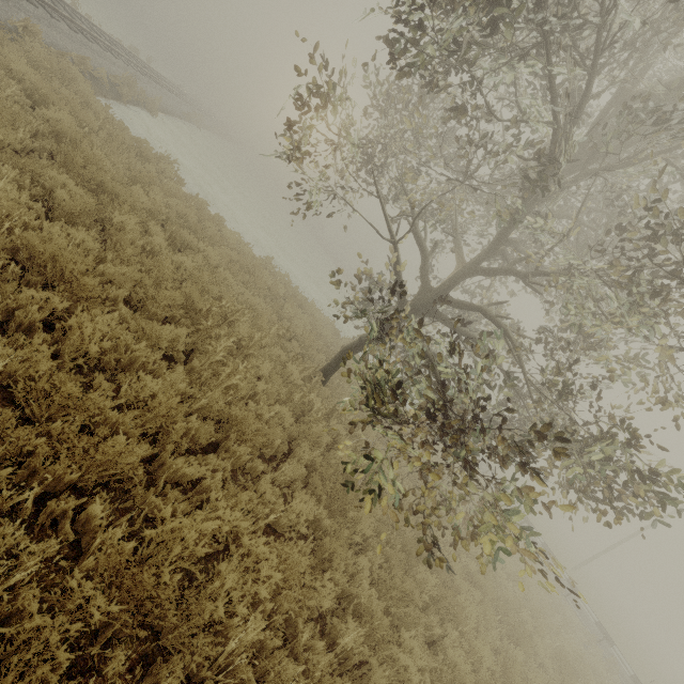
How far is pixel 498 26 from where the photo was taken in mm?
4672

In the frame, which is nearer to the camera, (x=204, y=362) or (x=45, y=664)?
(x=45, y=664)

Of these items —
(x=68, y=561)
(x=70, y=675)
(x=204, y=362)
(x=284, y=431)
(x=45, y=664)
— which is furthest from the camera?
(x=284, y=431)

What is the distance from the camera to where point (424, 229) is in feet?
28.3

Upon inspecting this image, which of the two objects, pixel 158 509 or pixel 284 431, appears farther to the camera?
pixel 284 431

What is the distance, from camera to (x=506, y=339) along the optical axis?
767cm

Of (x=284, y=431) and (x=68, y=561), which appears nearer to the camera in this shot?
(x=68, y=561)

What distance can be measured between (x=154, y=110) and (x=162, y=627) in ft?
76.4

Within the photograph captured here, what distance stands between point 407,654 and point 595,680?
45.6 feet

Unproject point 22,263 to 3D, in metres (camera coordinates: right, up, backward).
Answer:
(-4.06, 1.00, -4.36)

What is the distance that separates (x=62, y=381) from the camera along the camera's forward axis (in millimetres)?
3578

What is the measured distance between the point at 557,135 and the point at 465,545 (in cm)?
713

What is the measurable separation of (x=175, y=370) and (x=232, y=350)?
6.46 ft

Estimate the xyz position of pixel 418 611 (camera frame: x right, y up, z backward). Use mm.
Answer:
(1262, -4457, -5648)

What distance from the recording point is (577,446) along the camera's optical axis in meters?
5.71

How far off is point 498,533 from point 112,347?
5572 millimetres

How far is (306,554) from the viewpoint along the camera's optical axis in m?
4.78

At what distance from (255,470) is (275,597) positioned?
5.90 feet

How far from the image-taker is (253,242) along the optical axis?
18172 mm

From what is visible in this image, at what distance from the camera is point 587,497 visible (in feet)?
22.0

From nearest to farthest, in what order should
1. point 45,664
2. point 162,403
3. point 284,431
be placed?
point 45,664 < point 162,403 < point 284,431

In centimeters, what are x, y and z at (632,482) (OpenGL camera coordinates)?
(441, -214, -520)

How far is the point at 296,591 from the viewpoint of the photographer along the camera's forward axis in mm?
3852
